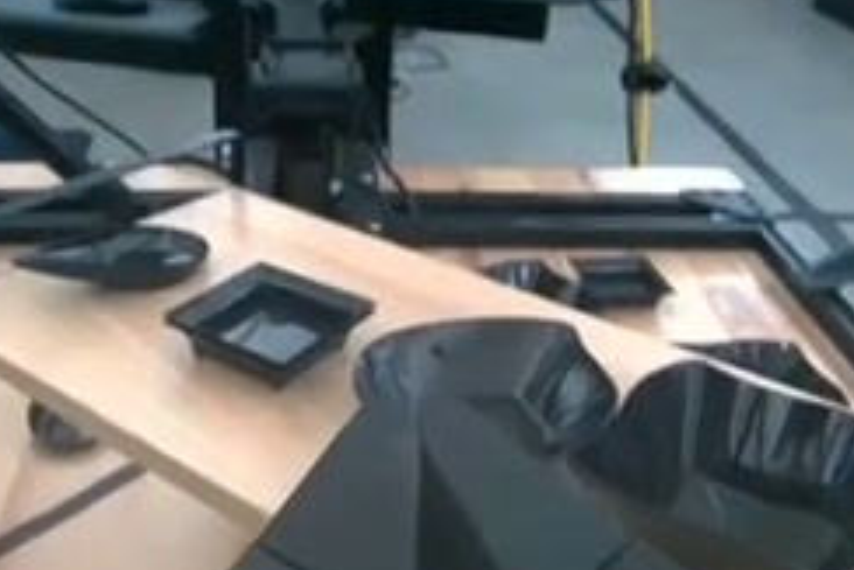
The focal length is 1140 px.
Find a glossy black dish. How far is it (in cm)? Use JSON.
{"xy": [747, 473], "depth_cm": 36.8}
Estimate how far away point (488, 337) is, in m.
0.42
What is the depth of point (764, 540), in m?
0.35
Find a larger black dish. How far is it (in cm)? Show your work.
Position in the image: (512, 365)
Edge pixels: (382, 338), (614, 406)
Apparent span = √((614 − 382)² + (406 − 338)²) = 242 px
Physical span ≈ 8.6 cm
Distance = focal length × physical span / apparent span = 1140 × 8.6 / 242 = 40.5 cm
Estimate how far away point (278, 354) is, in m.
0.43
